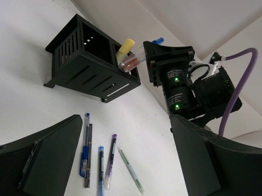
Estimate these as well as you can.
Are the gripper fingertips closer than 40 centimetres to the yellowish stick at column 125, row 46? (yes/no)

Yes.

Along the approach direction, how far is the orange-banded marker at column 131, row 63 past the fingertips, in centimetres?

24.4

